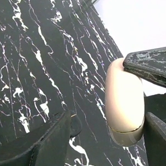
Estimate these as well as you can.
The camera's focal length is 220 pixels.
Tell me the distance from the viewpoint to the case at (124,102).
0.114 metres.
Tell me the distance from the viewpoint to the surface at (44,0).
0.546 metres.
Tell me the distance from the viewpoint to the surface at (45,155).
0.095 metres.
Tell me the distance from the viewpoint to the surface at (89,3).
0.767 metres.
